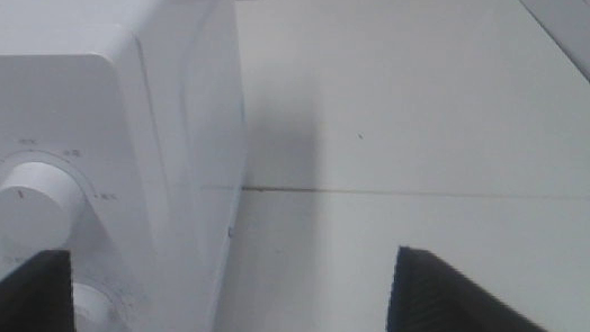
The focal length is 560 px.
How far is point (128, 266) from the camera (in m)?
0.281
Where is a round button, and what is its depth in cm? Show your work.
Position in the image: (38, 203)
Edges: (18, 243), (56, 168)
Apparent span = sqrt((56 - 18)^2 + (243 - 168)^2) = 84 px
True span ≈ 4.0 cm
Distance from the camera = focal length * true span / apparent span = 560 * 4.0 / 84 = 26.7 cm
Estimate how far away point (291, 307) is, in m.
0.432
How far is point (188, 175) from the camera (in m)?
0.341
